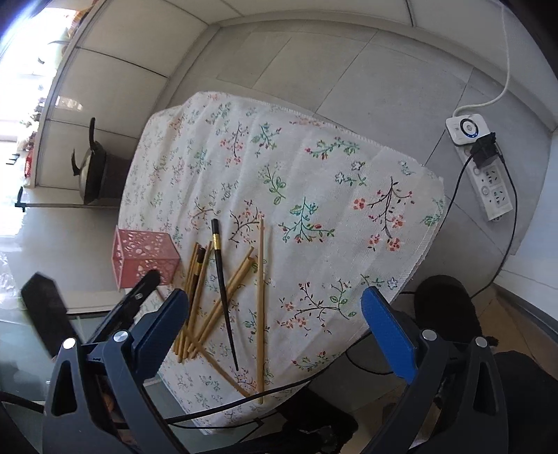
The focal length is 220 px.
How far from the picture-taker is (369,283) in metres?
0.17

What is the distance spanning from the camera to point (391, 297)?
6.06 inches

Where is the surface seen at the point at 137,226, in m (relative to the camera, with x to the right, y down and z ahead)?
(-0.331, -0.012, 0.438)

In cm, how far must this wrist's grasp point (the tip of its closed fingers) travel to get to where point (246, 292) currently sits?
12.5

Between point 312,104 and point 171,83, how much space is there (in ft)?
3.21

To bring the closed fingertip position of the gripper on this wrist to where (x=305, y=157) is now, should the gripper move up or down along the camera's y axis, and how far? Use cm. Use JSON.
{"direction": "up", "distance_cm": 11.0}

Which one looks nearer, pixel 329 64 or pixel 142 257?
pixel 142 257

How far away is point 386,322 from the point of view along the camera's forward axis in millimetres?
79

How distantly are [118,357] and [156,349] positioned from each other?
0.02 m

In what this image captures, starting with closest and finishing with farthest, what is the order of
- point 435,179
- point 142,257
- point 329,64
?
point 435,179 < point 142,257 < point 329,64

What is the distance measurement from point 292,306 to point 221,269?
105 millimetres

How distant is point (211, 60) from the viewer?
0.81m

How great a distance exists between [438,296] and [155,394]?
711 mm

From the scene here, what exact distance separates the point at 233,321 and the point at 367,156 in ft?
0.80

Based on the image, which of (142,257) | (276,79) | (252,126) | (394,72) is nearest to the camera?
(252,126)

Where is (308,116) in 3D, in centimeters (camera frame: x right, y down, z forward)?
(3.9, -13.5, 22.8)

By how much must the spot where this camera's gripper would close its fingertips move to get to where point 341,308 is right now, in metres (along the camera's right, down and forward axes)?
(0.058, 0.033, 0.047)

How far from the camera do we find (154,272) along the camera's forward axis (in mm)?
217

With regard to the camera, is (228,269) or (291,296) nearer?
(291,296)

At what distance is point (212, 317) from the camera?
272 mm

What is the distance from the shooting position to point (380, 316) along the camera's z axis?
0.284ft

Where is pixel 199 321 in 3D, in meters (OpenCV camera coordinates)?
(-0.118, 0.140, 0.298)

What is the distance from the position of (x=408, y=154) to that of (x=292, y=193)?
0.32 m

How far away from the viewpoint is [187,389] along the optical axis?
332 mm

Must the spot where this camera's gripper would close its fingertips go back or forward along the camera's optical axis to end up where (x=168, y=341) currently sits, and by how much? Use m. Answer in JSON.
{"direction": "back", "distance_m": 0.049}

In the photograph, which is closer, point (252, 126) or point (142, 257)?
point (252, 126)

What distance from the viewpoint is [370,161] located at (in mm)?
169
